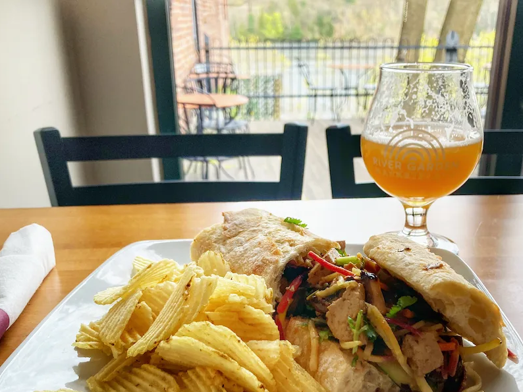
Input: How wide do my fingers need to spread to hold the beer glass near (423, 138) in inches? Digits only.
Output: 3.5
Input: Camera-to-julienned vegetable near (329, 264) range in inches? Digits only.
Output: 18.9
Input: Need the beer glass near (423, 138)'s length. Give it in inches. Digits only.
Output: 5.2
